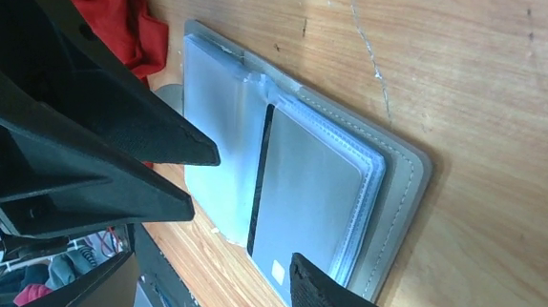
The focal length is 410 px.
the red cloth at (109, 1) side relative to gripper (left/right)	Left.
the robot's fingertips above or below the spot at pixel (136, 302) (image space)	Above.
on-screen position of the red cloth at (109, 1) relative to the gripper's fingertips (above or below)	Above.
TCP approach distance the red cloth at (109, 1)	19 cm.
